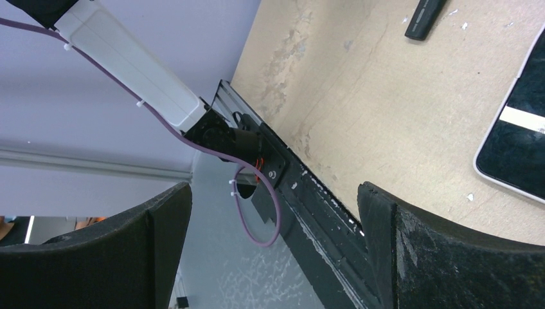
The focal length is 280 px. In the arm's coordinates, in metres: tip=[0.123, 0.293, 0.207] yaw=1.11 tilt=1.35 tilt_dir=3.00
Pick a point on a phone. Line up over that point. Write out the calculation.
Phone: pixel (509, 157)
Spot straight below the gripper: (448, 210)
Gap right in the image ≈ 0.057 m
Gap up in the image ≈ 0.035 m
Image right, in the arm's axes = (cos(yaw), sin(yaw)) = (cos(1.11), sin(1.11)) = (0.445, 0.896)
Image up, in the arm's axes = (-sin(yaw), cos(yaw)) = (-0.896, 0.445)
Move = gap right * image right + gap up * image up = 0.057 * (0.445, 0.896) + 0.035 * (-0.896, 0.445) = (-0.006, 0.067) m
Goal = tip + move = (0.123, 0.293) + (-0.006, 0.067) = (0.117, 0.360) m
Length of the move = sqrt((-0.006)^2 + 0.067^2) = 0.067 m
Lined up already (within 0.02 m)? 0.067 >= 0.02, so no
